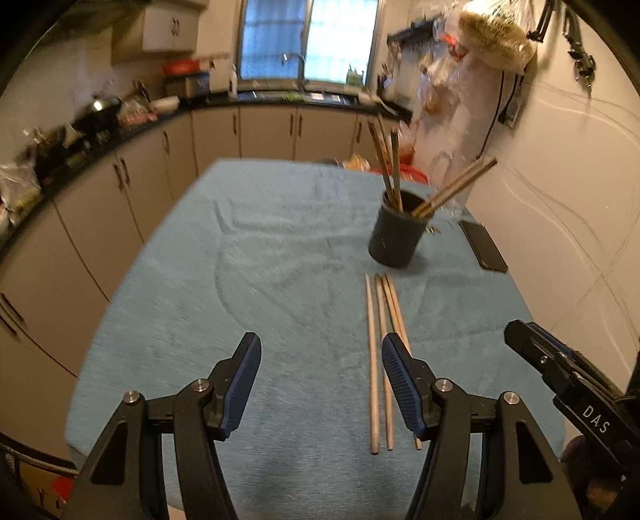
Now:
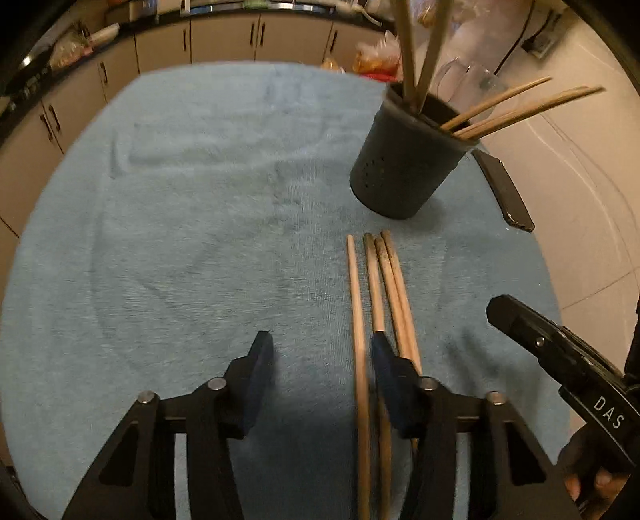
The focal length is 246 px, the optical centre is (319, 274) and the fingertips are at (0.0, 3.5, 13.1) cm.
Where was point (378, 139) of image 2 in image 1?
[379, 223]
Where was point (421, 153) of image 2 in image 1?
[403, 230]
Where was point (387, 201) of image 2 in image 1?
[388, 257]
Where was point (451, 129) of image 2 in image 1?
[416, 213]
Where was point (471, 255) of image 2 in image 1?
[446, 287]
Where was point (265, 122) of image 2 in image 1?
[317, 212]
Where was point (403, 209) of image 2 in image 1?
[398, 261]
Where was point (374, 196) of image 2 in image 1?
[380, 254]
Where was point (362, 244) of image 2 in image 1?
[374, 279]
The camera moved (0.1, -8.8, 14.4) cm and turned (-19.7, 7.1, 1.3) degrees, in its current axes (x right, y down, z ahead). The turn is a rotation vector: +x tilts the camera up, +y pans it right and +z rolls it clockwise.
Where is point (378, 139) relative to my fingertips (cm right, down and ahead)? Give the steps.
Same point in image 1: (379, 223)
Lens distortion: too large to triangulate
Depth by eye ≈ 15.3 cm
Right of the camera ≈ 4.2 cm
Down from the camera ≈ -9.7 cm
Offset = (right, down, depth) - fingertips = (4.2, -9.7, 15.3) - (0.0, 3.5, 13.1) = (4.2, -13.2, 2.2) cm
Between the fingers? no
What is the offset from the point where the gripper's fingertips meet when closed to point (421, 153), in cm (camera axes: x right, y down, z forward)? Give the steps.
Same point in image 1: (403, 230)
Lens distortion: too large to triangulate
Depth by eye ≈ 14.0 cm
Right of the camera ≈ 6.8 cm
Down from the camera ≈ -8.1 cm
Offset = (right, down, depth) - fingertips = (6.8, -8.1, 14.0) - (0.0, 3.5, 13.1) = (6.8, -11.6, 0.9) cm
Between the fingers? no
